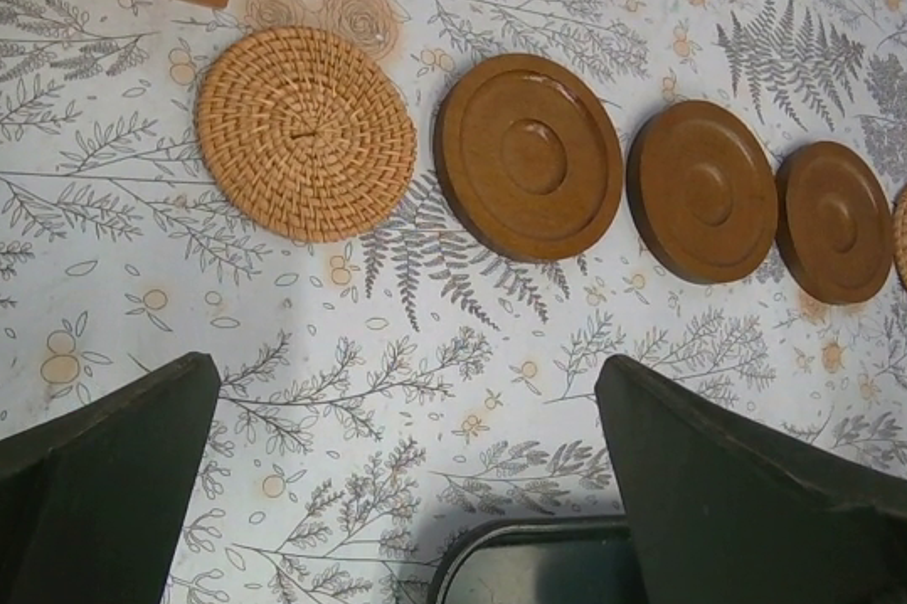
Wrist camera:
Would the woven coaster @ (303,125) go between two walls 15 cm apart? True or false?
True.
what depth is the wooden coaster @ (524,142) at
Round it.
Roughly 34 cm.
